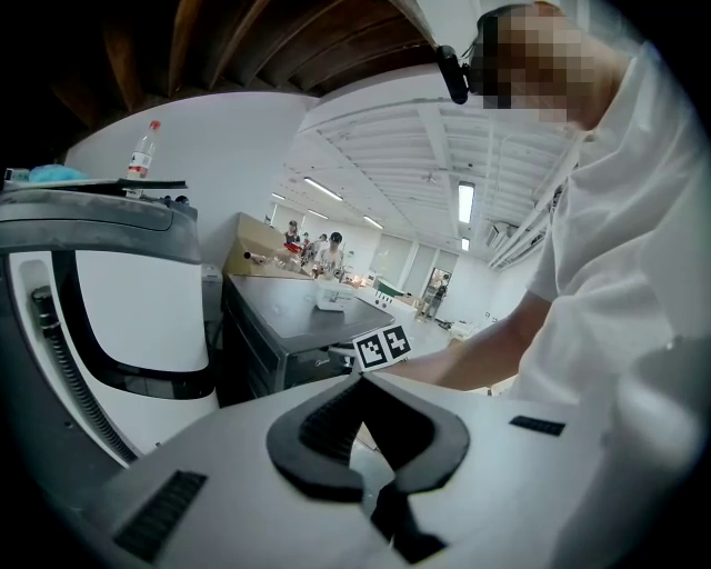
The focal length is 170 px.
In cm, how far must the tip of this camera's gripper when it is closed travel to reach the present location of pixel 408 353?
21.0

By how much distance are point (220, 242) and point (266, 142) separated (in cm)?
96.5

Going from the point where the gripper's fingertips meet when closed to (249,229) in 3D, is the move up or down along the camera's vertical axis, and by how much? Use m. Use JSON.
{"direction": "up", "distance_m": 0.552}

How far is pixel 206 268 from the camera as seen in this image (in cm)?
91.1

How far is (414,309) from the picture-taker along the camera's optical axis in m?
3.530

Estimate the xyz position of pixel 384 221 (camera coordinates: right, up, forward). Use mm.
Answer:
(777, 1894, 4599)

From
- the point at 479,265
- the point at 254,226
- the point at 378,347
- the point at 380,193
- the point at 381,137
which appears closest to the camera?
the point at 378,347

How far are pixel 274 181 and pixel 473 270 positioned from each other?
16.089ft

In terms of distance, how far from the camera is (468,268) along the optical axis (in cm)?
419.9

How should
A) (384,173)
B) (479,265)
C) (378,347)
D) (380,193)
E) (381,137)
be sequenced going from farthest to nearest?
(479,265), (380,193), (384,173), (381,137), (378,347)

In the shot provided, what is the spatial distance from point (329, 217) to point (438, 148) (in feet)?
13.682

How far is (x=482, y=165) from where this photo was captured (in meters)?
1.430

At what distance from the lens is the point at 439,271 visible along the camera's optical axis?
4.526 m

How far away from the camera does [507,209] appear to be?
1.937 m

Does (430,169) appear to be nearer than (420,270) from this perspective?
Yes

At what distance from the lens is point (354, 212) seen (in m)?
4.581

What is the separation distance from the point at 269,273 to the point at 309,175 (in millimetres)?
3936

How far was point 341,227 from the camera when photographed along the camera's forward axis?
496.6 centimetres

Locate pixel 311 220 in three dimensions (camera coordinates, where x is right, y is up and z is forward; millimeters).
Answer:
(-1547, 2240, 5274)

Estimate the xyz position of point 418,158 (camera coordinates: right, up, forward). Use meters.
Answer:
(0.828, 1.776, 1.893)

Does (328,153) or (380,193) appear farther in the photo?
(380,193)

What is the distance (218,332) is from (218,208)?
41.99 inches

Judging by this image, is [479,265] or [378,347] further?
[479,265]

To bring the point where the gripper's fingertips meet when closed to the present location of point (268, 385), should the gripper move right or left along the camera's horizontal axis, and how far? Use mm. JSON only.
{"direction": "left", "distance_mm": 240}

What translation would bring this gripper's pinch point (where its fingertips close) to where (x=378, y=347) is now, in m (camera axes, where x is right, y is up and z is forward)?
(0.027, -0.050, 0.170)

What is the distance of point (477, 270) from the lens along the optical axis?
4072mm

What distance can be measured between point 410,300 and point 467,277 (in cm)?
178.2
